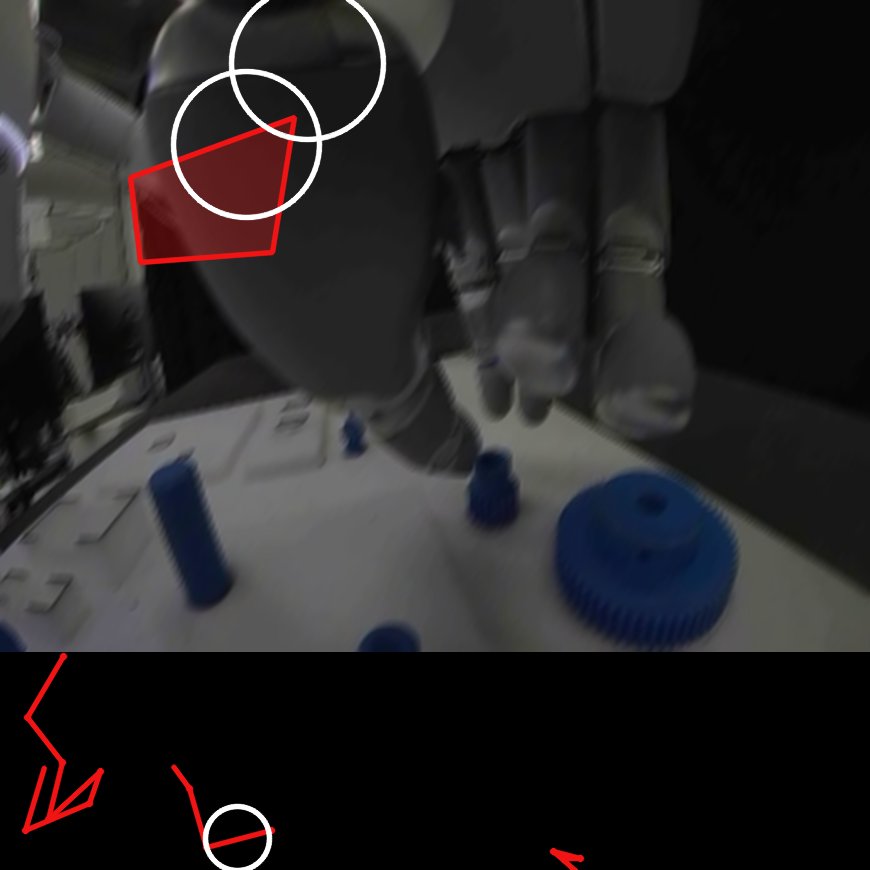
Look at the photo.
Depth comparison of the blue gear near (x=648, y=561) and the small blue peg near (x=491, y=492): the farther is the small blue peg.
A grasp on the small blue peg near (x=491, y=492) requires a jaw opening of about 0.020 meters.
